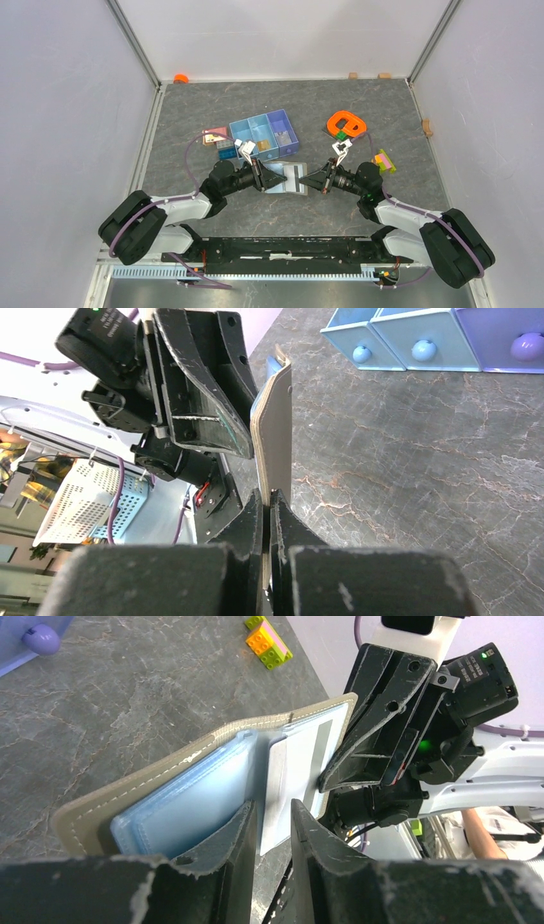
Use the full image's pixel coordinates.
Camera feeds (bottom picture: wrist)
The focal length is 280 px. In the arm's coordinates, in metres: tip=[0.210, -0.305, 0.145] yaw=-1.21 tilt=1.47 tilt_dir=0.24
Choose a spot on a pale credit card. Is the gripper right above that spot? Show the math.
Pale credit card: pixel (281, 777)
Where the gripper would land: (272, 805)
Offset right in the image ≈ -0.005 m, ignoring height (the point only appears right of the landing spot because of the viewpoint)
Offset up in the image ≈ 0.012 m
Image right, in the arm's axes = (cos(yaw), sin(yaw)) = (cos(-1.21), sin(-1.21)) = (0.353, -0.936)
Image up, in the arm's axes = (-sin(yaw), cos(yaw)) = (0.936, 0.353)
Move = offset right * image right + offset up * image up = -0.005 * (0.353, -0.936) + 0.012 * (0.936, 0.353) = (0.009, 0.009) m
Goal = tip + move = (0.210, -0.305) + (0.009, 0.009) = (0.219, -0.296) m
Length of the move = sqrt(0.009^2 + 0.009^2) = 0.013 m
Lined up (within 0.02 m)? 0.013 < 0.02, so yes
